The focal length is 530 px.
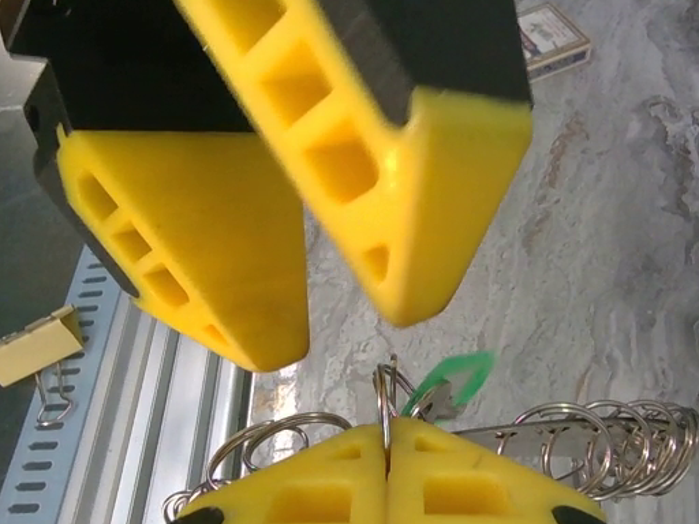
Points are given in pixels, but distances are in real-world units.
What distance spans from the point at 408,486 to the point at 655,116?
0.374 m

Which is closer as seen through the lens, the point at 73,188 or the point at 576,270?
the point at 73,188

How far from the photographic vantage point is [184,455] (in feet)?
0.987

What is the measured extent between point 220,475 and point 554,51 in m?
0.359

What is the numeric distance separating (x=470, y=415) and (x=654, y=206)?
0.175m

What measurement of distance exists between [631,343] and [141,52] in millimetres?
272

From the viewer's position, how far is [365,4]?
59 mm

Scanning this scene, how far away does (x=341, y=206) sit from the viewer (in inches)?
2.98

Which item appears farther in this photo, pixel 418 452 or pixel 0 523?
pixel 0 523

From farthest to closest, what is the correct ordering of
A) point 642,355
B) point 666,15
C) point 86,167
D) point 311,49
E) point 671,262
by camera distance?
1. point 666,15
2. point 671,262
3. point 642,355
4. point 86,167
5. point 311,49

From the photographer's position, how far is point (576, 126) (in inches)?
14.29

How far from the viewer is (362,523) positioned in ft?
0.203

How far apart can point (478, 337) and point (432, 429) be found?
22.2 cm

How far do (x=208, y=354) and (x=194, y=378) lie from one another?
0.053 feet

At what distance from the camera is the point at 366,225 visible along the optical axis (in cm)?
7.5

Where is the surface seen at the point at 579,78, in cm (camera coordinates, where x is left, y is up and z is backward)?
(-17.3, 13.8, -38.5)

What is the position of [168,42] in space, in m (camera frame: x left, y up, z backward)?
(0.040, 0.048, -0.118)

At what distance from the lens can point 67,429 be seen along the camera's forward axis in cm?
32.2

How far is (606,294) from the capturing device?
0.974ft

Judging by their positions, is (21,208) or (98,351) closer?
(98,351)

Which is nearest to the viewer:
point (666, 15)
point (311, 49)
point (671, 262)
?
point (311, 49)

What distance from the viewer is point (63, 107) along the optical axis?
0.106m

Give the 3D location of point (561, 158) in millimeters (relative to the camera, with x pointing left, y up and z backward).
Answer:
(-144, 70, -351)
